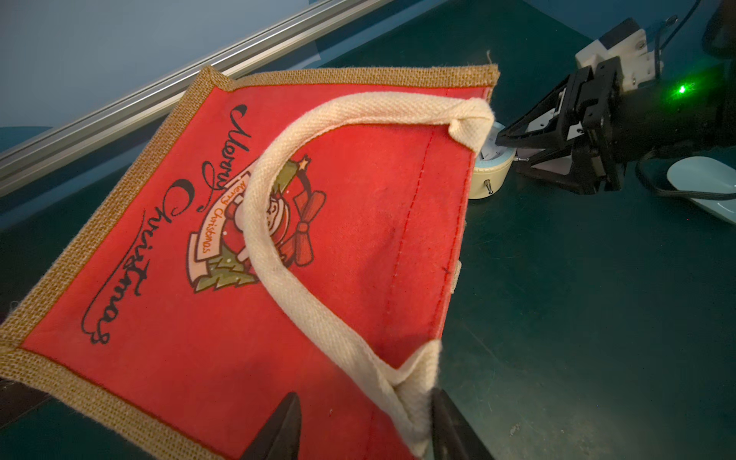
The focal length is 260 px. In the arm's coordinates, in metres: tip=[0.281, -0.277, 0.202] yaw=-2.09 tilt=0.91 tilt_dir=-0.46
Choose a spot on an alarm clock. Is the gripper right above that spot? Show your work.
Alarm clock: at (492, 167)
Spot straight below the gripper: (365, 392)
Gap right in the image ≈ 0.136 m
Gap up in the image ≈ 0.204 m
Image right, in the arm's axes = (cos(yaw), sin(yaw)) = (cos(-2.09), sin(-2.09)) = (-0.496, -0.868)
Image up, in the arm's axes = (-sin(yaw), cos(yaw)) = (0.868, -0.496)
Move = gap right × image right + gap up × image up = 0.136 × (-0.496, -0.868) + 0.204 × (0.868, -0.496) = (0.110, -0.219) m
Goal = tip + move = (0.281, -0.277) + (0.110, -0.219) = (0.391, -0.496) m
Distance to move = √(0.110² + (-0.219)²) = 0.245 m
Lined up (within 0.02 m)? 0.245 ≥ 0.02, so no
